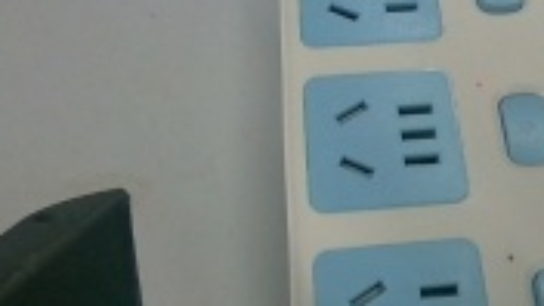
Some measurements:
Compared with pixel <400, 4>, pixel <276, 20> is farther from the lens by 1.5 in.
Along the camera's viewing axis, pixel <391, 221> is 5.4 in out.
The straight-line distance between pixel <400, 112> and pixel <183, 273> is 2.6 in.
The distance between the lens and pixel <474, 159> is 5.5 in.
